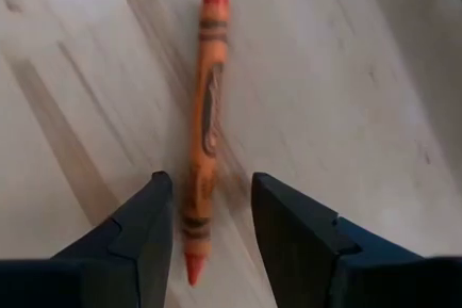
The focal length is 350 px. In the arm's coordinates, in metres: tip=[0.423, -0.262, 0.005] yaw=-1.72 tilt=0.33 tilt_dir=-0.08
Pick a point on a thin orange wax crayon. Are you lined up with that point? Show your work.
Thin orange wax crayon: at (204, 128)
Where the gripper would land: (218, 186)
Gap right in the image ≈ -0.005 m
Gap up in the image ≈ 0.018 m
Image right, in the arm's axes = (cos(yaw), sin(yaw)) = (cos(-1.72), sin(-1.72)) = (-0.149, -0.989)
Image up, in the arm's axes = (-sin(yaw), cos(yaw)) = (0.989, -0.149)
Move = gap right × image right + gap up × image up = -0.005 × (-0.149, -0.989) + 0.018 × (0.989, -0.149) = (0.019, 0.002) m
Goal = tip + move = (0.423, -0.262) + (0.019, 0.002) = (0.442, -0.260) m
Length of the move = √(0.019² + 0.002²) = 0.019 m
Lined up (within 0.02 m)? 0.019 < 0.02, so yes
